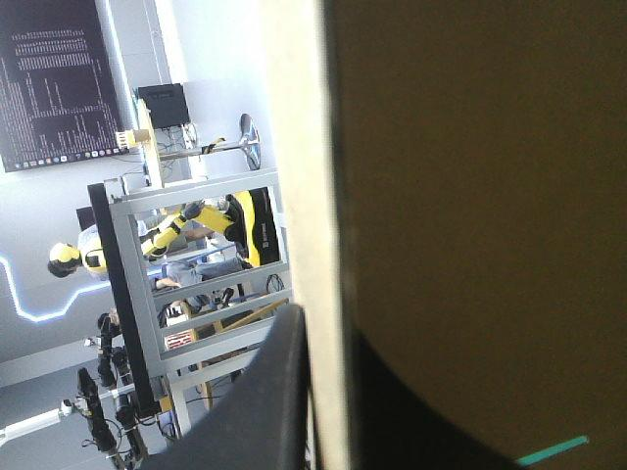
(1) What's the distance to the surface at x=24, y=221 from the camera position?
[1] 2.4 m
[2] 3.9 m
[3] 6.3 m
Solution: [2]
(2) delta depth the surface at x=182, y=124 vs the surface at x=210, y=72?
[1] 0.8 m
[2] 0.4 m
Solution: [1]
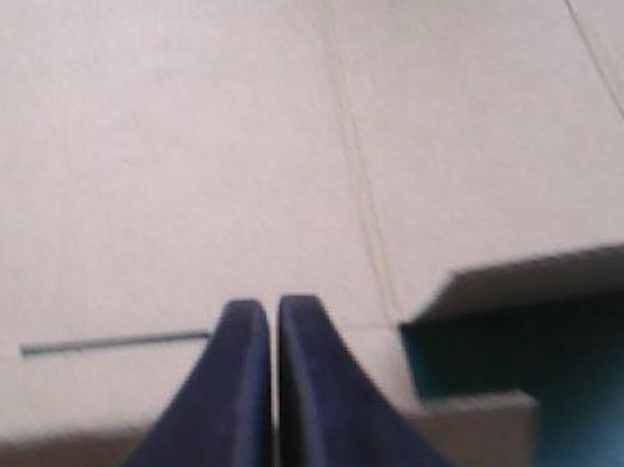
(3) What's the distance to the surface at x=298, y=243 from the camera position?
[1] 0.1 m
[2] 0.3 m
[3] 0.2 m
Solution: [2]
